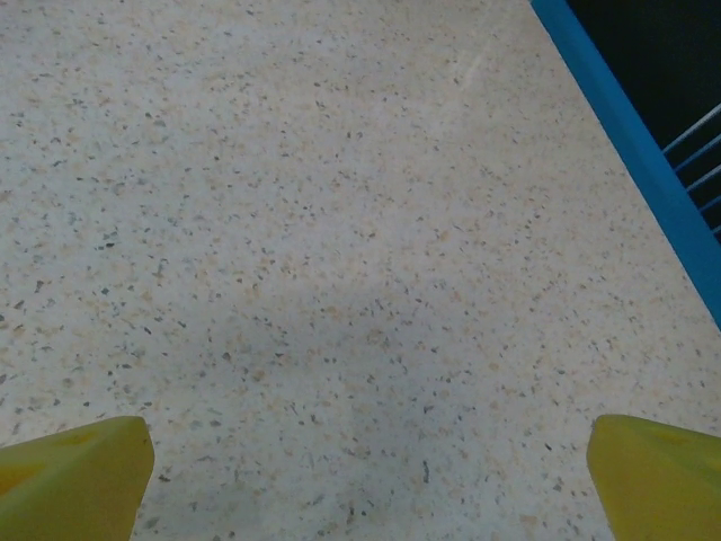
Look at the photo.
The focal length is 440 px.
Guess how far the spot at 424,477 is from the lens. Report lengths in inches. 6.6
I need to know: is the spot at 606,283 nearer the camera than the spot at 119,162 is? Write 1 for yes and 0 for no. 0
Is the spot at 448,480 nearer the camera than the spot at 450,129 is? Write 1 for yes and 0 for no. 1
